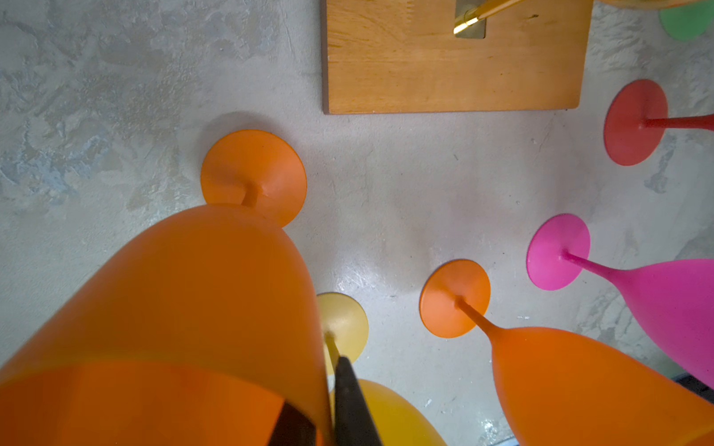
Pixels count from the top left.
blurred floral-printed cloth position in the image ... can't see any blurred floral-printed cloth
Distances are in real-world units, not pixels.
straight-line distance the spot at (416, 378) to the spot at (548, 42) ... 29.7 centimeters
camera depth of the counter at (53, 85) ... 16.4 centimeters
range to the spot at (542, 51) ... 24.1 centimeters
